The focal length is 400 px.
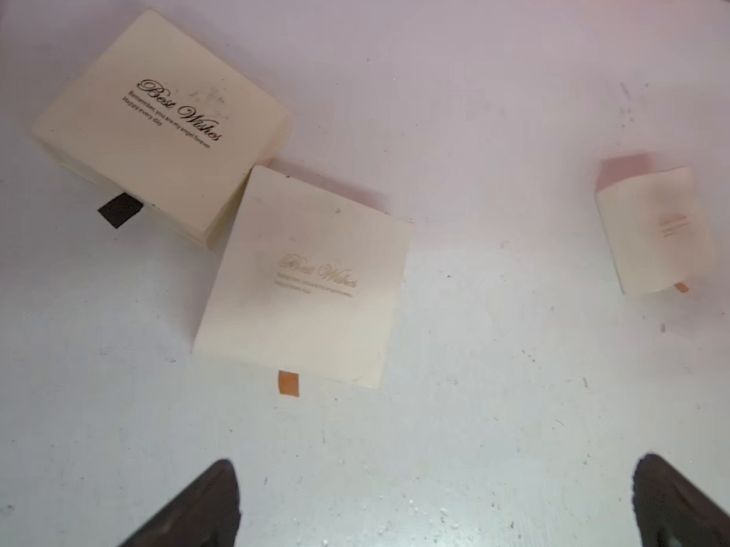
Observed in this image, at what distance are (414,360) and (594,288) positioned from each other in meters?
0.174

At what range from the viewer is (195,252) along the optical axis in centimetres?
23.7

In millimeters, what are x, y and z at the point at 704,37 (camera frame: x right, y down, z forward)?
(418, -274, 417)

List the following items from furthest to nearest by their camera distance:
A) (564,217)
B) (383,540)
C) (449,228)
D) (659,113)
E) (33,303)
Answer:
(659,113), (564,217), (449,228), (383,540), (33,303)

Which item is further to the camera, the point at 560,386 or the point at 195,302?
the point at 560,386

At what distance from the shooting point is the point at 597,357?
0.301m

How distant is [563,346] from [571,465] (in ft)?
0.269

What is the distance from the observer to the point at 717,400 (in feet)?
1.092

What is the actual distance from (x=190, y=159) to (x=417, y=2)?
21.6 centimetres

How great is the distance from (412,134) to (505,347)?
0.160m

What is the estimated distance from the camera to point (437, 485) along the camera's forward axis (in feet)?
0.827

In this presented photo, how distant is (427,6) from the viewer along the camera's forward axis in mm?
306

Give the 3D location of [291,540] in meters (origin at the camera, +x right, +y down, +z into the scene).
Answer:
(-0.037, 0.134, 0.228)

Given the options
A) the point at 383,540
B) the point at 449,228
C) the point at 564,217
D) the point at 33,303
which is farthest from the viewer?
the point at 564,217

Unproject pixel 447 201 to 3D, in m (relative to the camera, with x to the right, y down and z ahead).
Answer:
(0.062, -0.049, 0.284)

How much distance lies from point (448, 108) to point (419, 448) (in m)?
0.229

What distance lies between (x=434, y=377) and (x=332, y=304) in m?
0.092

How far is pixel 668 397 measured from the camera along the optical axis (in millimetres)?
316

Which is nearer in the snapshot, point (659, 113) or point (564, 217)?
point (564, 217)

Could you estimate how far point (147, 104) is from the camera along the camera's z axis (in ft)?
0.672

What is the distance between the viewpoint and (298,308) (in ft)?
0.693

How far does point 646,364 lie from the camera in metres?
0.315

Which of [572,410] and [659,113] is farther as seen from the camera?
[659,113]
